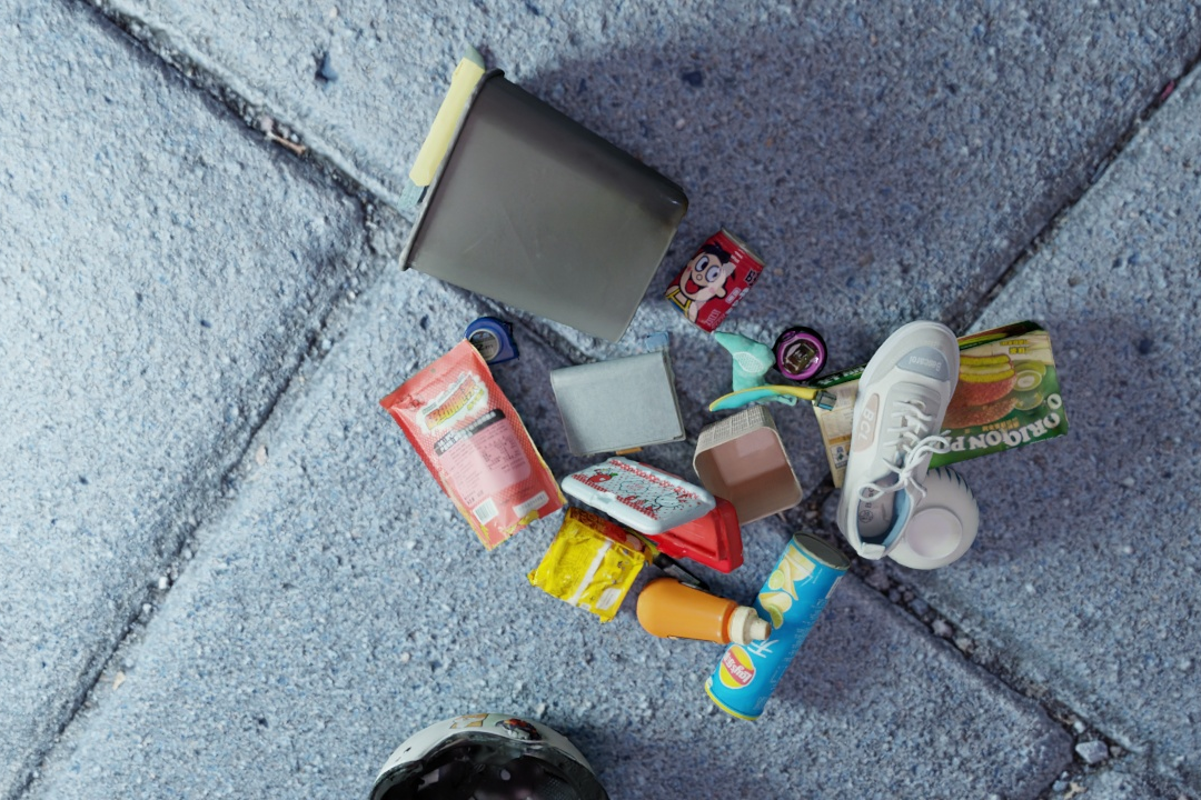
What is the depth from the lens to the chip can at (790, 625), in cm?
113.1
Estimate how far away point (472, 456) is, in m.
1.054
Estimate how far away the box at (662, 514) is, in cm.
103.6
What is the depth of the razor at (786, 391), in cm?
103.9
